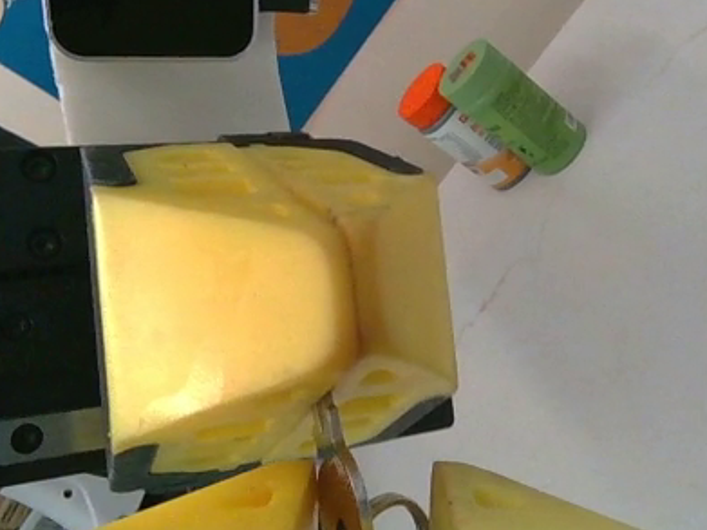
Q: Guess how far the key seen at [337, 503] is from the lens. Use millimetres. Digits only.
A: 89
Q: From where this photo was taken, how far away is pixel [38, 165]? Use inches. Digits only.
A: 5.5
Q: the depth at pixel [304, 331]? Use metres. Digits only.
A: 0.076
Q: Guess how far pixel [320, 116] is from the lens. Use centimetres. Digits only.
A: 71.4
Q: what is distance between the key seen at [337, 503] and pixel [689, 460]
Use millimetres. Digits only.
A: 287
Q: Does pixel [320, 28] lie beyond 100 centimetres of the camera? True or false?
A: False
